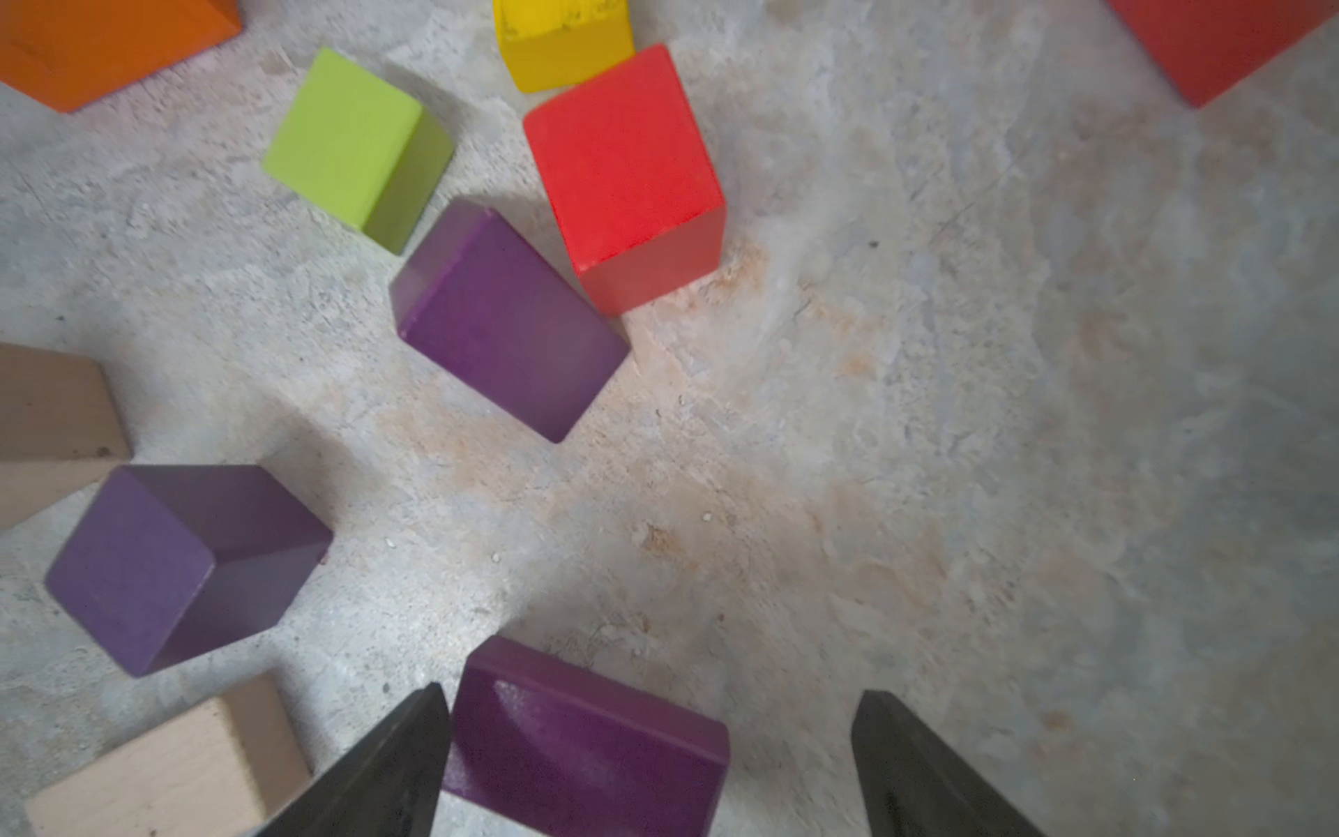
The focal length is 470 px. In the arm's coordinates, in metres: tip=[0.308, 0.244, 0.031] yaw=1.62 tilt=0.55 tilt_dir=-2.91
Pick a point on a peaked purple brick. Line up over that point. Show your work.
Peaked purple brick: at (508, 319)
Where the gripper would land: (656, 700)
Gap right in the picture ≈ -0.030 m
Gap up in the picture ≈ 0.073 m
Picture right, in the arm's axes = (cos(yaw), sin(yaw)) = (cos(1.62), sin(1.62)) = (-0.049, 0.999)
Picture up, in the arm's axes = (-sin(yaw), cos(yaw)) = (-0.999, -0.049)
Move = gap right × picture right + gap up × picture up = -0.030 × (-0.049, 0.999) + 0.073 × (-0.999, -0.049) = (-0.071, -0.034) m
New position = tip + move = (0.308, 0.244) + (-0.071, -0.034) = (0.237, 0.210) m
Distance to move = √((-0.071)² + (-0.034)²) = 0.079 m
Lined up already (within 0.02 m)? 0.079 ≥ 0.02, so no
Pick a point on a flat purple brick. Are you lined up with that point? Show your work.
Flat purple brick: at (579, 740)
Where the gripper would land: (656, 700)
Gap right in the picture ≈ -0.014 m
Gap up in the picture ≈ -0.005 m
Picture right, in the arm's axes = (cos(yaw), sin(yaw)) = (cos(1.62), sin(1.62)) = (-0.049, 0.999)
Picture up, in the arm's axes = (-sin(yaw), cos(yaw)) = (-0.999, -0.049)
Move = gap right × picture right + gap up × picture up = -0.014 × (-0.049, 0.999) + (-0.005) × (-0.999, -0.049) = (0.006, -0.014) m
New position = tip + move = (0.308, 0.244) + (0.006, -0.014) = (0.314, 0.230) m
Distance to move = √(0.006² + (-0.014)²) = 0.015 m
Lined up (within 0.02 m)? 0.015 < 0.02, so yes
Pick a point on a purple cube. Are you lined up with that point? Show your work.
Purple cube: at (182, 566)
Where the gripper would land: (656, 700)
Gap right in the picture ≈ -0.093 m
Gap up in the picture ≈ 0.026 m
Picture right, in the arm's axes = (cos(yaw), sin(yaw)) = (cos(1.62), sin(1.62)) = (-0.049, 0.999)
Picture up, in the arm's axes = (-sin(yaw), cos(yaw)) = (-0.999, -0.049)
Move = gap right × picture right + gap up × picture up = -0.093 × (-0.049, 0.999) + 0.026 × (-0.999, -0.049) = (-0.021, -0.094) m
New position = tip + move = (0.308, 0.244) + (-0.021, -0.094) = (0.287, 0.150) m
Distance to move = √((-0.021)² + (-0.094)²) = 0.096 m
Lined up (within 0.02 m)? 0.096 ≥ 0.02, so no
